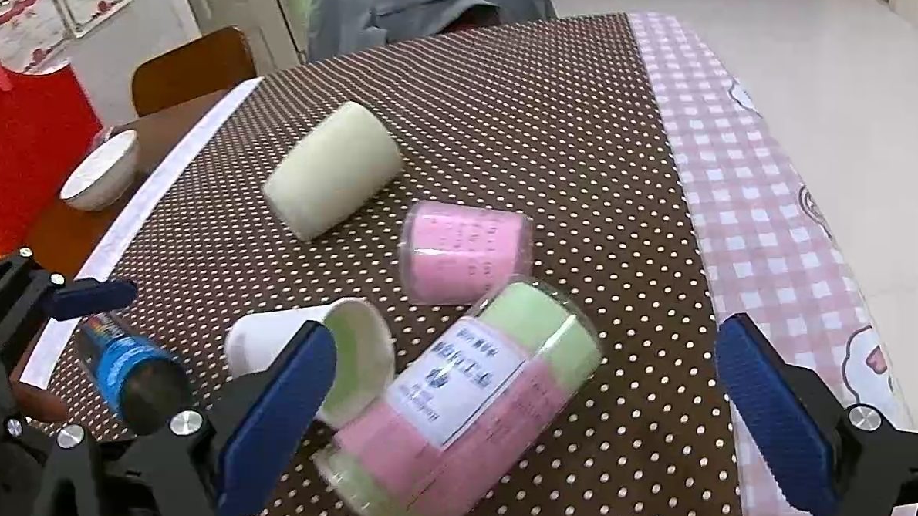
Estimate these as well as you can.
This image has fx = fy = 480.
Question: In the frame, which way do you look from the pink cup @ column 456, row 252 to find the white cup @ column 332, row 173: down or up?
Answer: up

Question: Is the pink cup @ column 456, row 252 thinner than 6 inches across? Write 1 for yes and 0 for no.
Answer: 1

